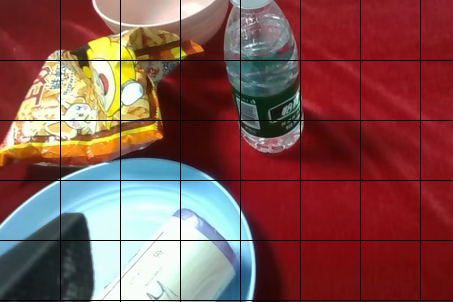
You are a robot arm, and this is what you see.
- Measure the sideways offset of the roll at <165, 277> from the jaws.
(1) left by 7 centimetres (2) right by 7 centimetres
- 1
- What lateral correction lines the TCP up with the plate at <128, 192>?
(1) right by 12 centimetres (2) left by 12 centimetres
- 2
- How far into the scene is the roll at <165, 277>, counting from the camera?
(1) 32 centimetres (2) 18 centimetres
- 1
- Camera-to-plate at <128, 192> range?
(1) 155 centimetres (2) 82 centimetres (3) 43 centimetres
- 3
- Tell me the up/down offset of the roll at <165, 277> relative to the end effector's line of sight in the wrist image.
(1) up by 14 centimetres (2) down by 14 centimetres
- 2
